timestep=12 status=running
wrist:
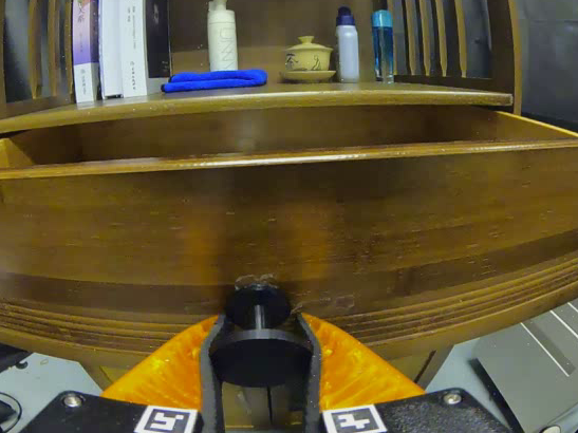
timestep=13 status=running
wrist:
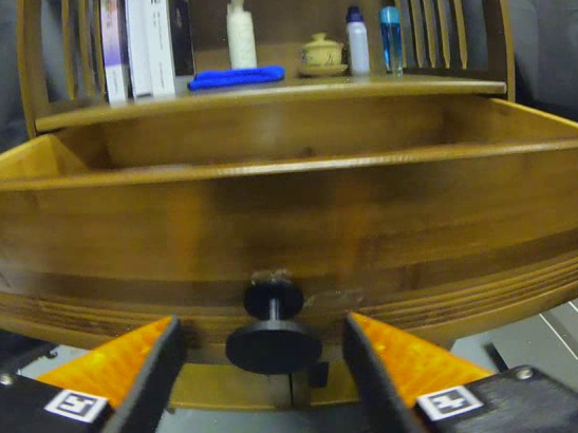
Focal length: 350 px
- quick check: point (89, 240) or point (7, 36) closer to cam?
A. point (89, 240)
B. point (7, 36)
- A
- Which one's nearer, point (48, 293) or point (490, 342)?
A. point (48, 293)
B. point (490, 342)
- A
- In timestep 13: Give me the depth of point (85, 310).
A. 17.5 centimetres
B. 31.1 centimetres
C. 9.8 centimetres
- A
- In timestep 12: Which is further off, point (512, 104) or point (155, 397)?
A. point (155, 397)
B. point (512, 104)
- B
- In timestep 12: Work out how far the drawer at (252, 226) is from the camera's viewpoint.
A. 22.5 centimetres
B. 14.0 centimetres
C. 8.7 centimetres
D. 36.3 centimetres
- B
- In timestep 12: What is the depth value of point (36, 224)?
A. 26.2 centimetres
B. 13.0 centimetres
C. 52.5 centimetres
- B
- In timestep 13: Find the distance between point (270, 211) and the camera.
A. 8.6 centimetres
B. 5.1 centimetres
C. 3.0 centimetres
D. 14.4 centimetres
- D
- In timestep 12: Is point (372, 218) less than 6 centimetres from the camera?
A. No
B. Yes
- A
